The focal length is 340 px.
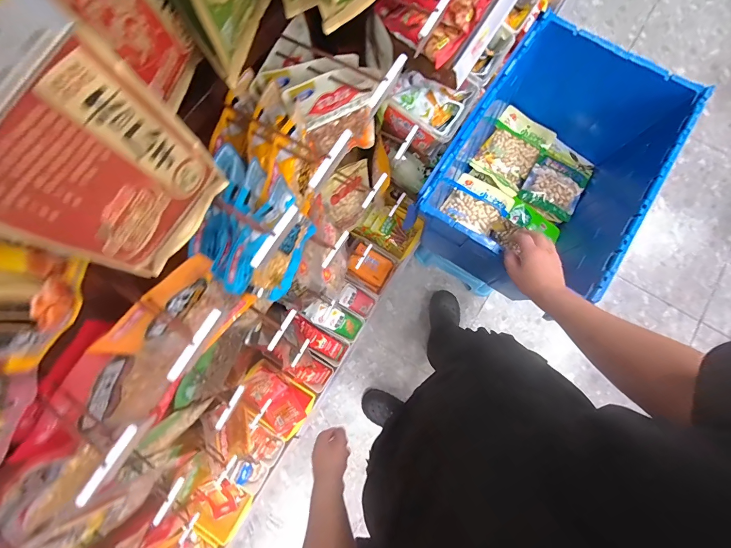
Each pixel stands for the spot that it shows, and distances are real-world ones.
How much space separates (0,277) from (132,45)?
0.223 m

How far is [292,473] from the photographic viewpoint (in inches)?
50.86

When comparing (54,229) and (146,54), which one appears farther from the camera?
(146,54)

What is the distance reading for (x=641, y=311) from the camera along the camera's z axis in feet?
4.470

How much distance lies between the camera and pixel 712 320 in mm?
1313

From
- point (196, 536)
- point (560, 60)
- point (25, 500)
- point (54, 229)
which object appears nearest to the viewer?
point (54, 229)

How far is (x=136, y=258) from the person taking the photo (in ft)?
1.002

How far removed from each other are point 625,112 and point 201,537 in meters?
1.694

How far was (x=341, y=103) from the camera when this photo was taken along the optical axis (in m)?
0.539

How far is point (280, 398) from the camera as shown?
1.136 m

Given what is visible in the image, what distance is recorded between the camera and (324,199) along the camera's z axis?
74.4 centimetres

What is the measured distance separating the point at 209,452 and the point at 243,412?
0.695ft

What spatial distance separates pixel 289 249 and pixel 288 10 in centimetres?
32.7

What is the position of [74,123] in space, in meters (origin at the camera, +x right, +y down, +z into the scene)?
(-0.186, -0.096, 0.214)

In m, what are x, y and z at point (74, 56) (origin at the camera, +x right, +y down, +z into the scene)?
(-0.172, -0.128, 0.198)

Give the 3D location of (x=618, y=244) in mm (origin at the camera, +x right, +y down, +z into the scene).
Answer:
(516, -61, 686)

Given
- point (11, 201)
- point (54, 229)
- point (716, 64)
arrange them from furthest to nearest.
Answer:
1. point (716, 64)
2. point (54, 229)
3. point (11, 201)

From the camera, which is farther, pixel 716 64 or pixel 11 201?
pixel 716 64

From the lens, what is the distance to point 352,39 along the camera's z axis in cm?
62.5

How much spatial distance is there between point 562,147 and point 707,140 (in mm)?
986

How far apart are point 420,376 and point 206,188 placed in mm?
1177

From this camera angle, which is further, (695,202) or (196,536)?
(695,202)

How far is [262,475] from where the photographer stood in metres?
1.084
